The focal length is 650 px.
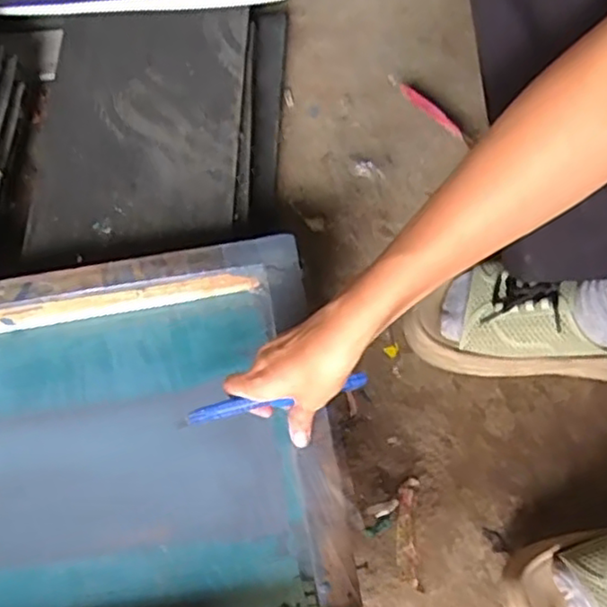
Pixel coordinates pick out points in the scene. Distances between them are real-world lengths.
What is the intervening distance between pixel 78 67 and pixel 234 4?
0.196m

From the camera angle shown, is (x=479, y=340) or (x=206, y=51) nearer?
(x=479, y=340)

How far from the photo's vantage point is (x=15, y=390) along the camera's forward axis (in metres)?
0.544

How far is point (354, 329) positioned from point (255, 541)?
0.195m

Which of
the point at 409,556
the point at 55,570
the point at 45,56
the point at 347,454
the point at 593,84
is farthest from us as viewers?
the point at 45,56

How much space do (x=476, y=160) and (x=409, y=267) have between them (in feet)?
0.218

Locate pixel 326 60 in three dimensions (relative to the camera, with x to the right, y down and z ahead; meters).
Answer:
(0.023, -0.268, 0.797)

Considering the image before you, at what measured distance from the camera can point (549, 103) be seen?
360mm

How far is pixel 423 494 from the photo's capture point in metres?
0.549

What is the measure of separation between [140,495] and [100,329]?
0.157m

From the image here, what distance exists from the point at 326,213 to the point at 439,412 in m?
0.240

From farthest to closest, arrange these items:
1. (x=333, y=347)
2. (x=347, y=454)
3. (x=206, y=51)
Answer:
(x=206, y=51)
(x=347, y=454)
(x=333, y=347)

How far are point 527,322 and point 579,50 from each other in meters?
0.248

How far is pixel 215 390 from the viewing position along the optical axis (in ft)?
1.784

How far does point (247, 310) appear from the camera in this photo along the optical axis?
58.4cm

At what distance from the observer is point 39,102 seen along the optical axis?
0.806 metres

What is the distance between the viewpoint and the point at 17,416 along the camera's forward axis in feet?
1.746

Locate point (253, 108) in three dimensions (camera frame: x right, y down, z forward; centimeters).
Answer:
(-5.4, -19.7, 71.7)

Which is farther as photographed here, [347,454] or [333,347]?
[347,454]

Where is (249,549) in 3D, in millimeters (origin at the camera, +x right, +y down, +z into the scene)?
(-42, 190, 479)

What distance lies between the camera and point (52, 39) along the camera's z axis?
82.2 cm

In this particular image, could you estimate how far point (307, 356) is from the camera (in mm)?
427
